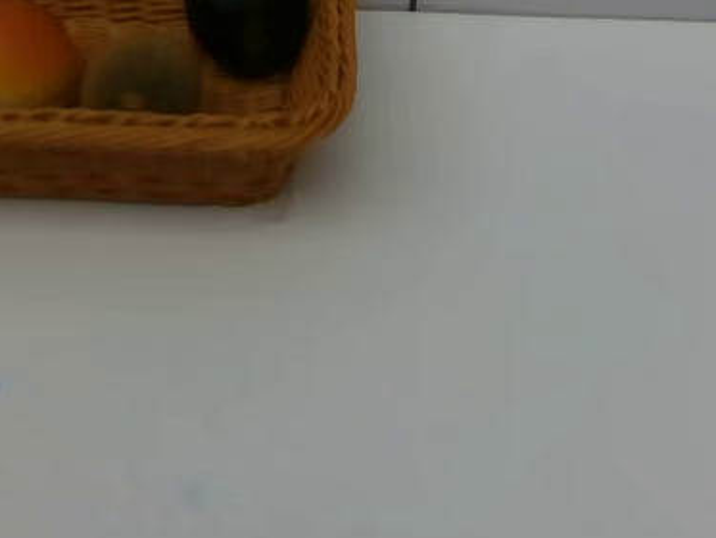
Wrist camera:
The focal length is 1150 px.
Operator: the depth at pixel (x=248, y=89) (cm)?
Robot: 54.2 cm
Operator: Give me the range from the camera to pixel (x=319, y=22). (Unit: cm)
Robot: 51.1 cm
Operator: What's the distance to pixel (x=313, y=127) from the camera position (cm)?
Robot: 44.8 cm
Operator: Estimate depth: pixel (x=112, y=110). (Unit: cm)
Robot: 47.9 cm
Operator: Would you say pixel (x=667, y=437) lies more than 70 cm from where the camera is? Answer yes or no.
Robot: no
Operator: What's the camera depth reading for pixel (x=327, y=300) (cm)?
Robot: 47.3 cm
